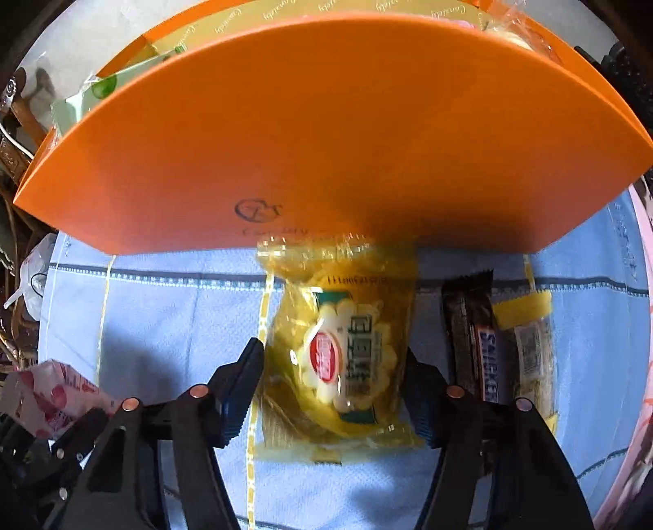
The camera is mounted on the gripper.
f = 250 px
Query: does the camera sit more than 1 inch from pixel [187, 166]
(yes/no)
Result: Yes.
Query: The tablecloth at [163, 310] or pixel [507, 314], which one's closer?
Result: Pixel [507, 314].
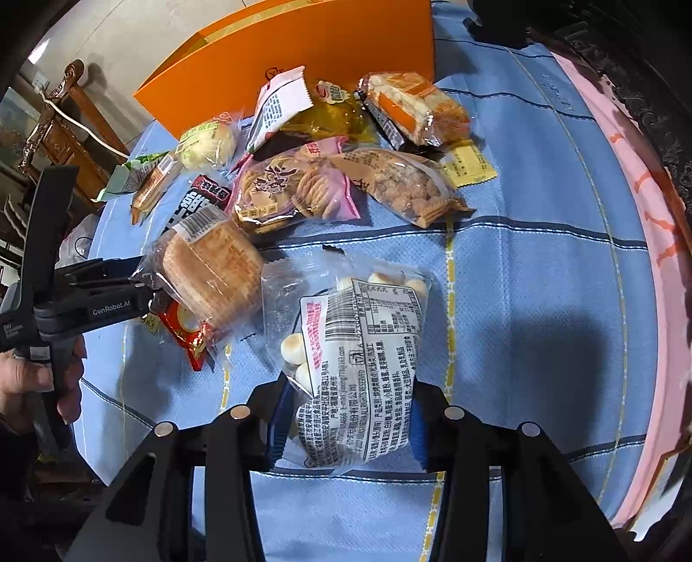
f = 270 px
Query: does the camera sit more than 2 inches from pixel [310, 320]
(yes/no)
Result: Yes.
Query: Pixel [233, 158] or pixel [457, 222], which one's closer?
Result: Pixel [457, 222].
